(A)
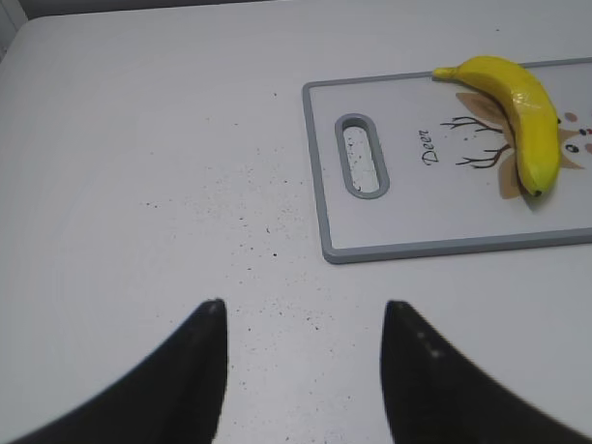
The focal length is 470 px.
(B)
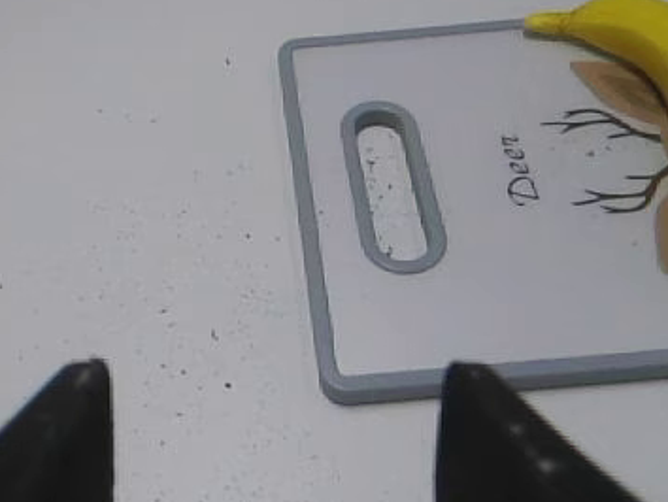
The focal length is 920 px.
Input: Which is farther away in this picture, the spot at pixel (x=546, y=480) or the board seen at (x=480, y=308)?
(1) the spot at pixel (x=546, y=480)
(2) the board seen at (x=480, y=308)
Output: 2
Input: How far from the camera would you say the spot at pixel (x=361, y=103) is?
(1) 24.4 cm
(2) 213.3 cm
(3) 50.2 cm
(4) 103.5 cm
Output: 3
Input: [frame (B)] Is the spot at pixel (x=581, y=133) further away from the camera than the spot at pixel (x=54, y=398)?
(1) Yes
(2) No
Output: 1
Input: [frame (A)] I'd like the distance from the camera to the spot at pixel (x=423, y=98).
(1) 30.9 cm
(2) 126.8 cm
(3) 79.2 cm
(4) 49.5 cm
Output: 4
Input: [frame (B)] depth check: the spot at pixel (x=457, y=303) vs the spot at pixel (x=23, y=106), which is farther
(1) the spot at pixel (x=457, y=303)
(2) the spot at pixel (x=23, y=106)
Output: 2
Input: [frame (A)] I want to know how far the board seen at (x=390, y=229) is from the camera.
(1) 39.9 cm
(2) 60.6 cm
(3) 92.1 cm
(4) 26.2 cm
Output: 1
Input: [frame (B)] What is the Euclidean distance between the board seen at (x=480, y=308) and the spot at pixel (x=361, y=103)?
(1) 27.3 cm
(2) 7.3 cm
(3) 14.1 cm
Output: 3
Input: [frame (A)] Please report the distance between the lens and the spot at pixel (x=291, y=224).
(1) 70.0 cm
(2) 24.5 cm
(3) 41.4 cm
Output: 3
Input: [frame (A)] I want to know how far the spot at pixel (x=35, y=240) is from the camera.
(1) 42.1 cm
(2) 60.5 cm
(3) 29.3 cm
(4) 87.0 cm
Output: 1
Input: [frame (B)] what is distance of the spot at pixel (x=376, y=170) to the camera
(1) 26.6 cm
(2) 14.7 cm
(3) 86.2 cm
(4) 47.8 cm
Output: 4
